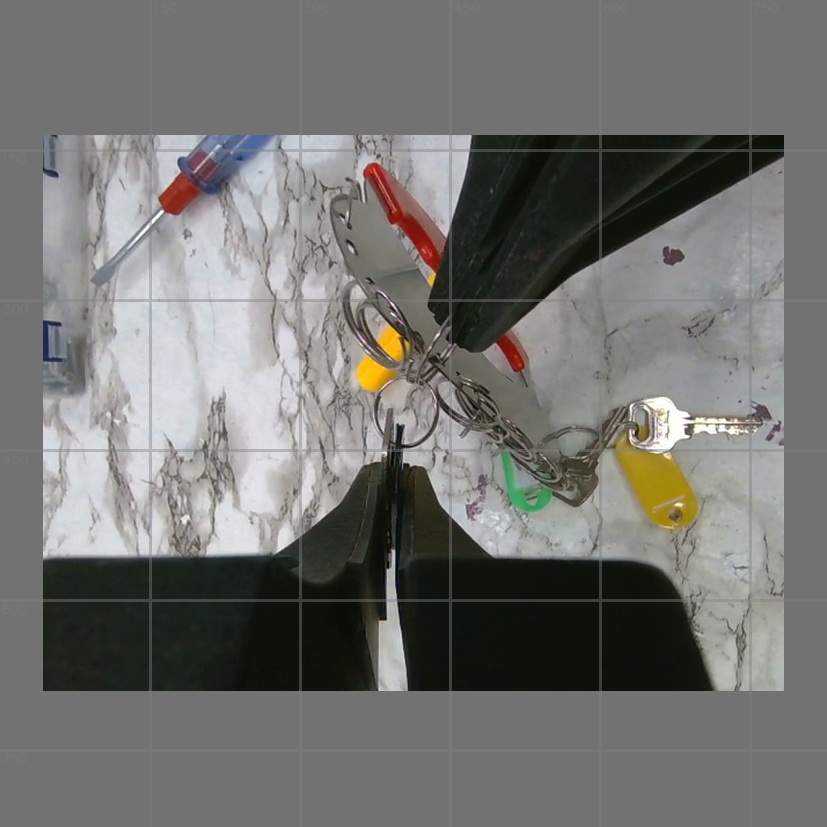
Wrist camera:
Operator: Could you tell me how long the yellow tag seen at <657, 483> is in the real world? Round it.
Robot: 4 centimetres
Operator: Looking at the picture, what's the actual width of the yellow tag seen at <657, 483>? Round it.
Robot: 2 centimetres
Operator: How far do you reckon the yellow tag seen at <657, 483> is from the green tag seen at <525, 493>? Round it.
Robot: 6 centimetres
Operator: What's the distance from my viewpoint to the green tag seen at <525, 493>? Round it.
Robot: 23 centimetres
